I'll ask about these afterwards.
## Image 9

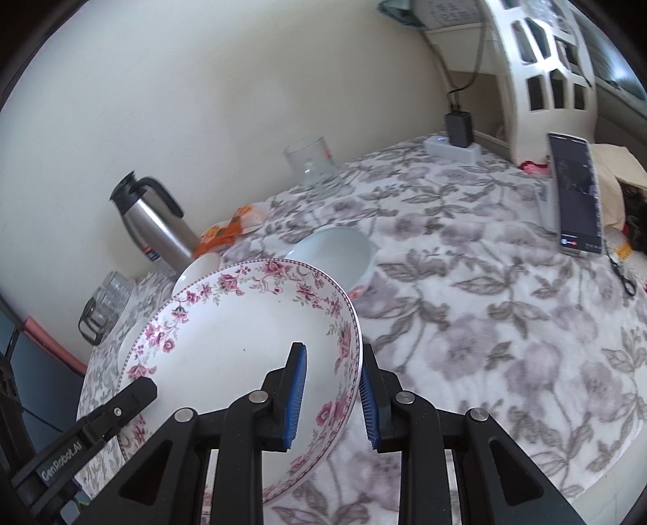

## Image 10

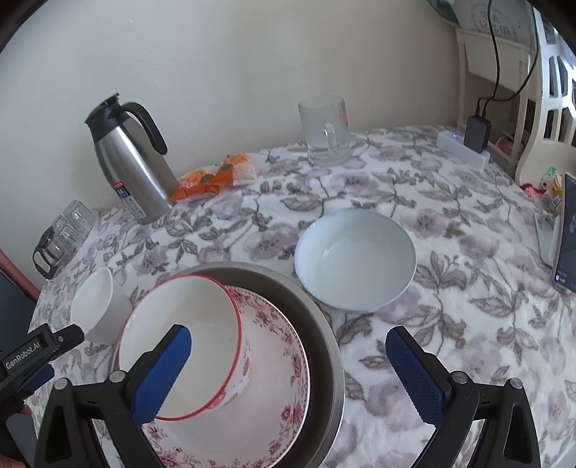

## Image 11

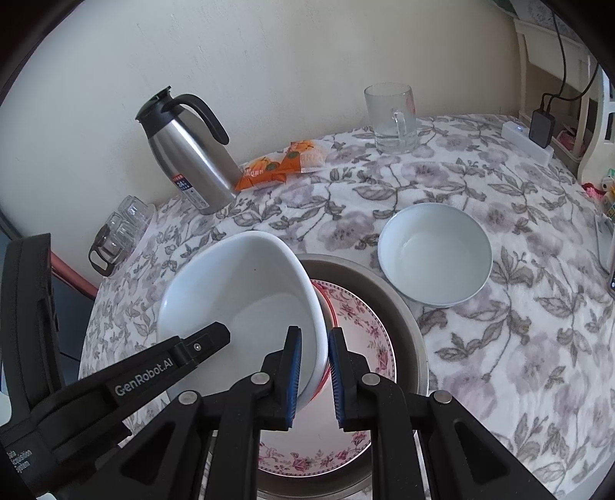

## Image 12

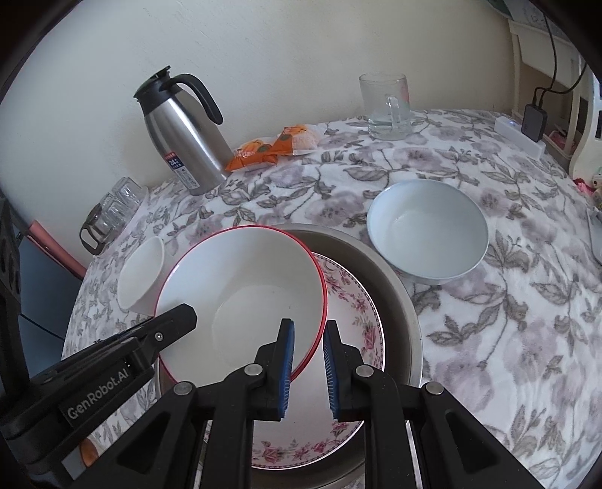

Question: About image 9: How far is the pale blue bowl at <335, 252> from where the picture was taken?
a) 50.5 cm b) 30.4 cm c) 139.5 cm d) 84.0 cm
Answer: b)

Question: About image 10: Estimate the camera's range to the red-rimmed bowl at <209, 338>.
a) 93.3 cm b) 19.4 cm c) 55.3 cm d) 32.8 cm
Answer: b)

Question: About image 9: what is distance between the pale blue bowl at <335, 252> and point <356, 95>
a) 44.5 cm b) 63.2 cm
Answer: a)

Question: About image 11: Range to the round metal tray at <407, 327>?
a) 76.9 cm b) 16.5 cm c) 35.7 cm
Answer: b)

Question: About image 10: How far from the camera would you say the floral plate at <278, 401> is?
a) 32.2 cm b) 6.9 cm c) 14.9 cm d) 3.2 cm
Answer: c)

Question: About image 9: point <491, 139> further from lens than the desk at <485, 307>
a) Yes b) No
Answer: a)

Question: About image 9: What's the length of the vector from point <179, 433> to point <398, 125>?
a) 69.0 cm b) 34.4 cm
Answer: a)

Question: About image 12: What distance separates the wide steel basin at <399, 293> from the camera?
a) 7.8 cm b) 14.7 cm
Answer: b)

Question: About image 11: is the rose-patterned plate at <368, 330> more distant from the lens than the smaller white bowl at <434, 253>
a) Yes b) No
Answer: b)

